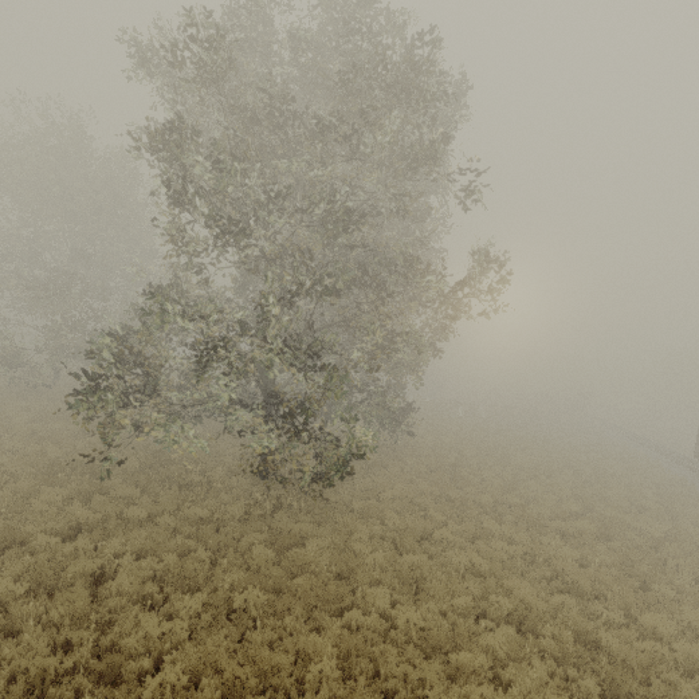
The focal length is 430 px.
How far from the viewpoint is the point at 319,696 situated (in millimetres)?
6312

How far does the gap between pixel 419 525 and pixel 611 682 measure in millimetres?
6456

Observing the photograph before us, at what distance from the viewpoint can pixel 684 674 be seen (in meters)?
7.96

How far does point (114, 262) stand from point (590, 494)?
33.5m

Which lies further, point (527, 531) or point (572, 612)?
point (527, 531)

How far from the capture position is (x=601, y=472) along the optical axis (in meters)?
24.4

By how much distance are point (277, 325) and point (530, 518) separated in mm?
10953

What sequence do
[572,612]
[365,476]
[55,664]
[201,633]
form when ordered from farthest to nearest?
[365,476] > [572,612] > [201,633] > [55,664]

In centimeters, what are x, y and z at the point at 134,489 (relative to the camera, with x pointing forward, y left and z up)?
(1284, 628, -414)

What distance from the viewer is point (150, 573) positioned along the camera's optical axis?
915cm

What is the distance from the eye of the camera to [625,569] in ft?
38.5

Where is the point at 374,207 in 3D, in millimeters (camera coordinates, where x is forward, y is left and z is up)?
(12385, -764, 4038)

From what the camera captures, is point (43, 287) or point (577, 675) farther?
point (43, 287)

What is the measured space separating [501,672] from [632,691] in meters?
2.26

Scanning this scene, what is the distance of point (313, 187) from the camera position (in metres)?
12.7

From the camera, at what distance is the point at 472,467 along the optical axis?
2114 cm

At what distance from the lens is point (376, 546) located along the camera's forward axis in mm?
11299

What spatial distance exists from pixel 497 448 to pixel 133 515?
71.3ft

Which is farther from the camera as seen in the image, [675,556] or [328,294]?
[675,556]

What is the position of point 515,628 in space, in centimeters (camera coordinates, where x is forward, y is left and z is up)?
(887, -359, -601)

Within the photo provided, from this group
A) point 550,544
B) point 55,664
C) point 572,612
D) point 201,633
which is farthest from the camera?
point 550,544

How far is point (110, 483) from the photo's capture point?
13332mm
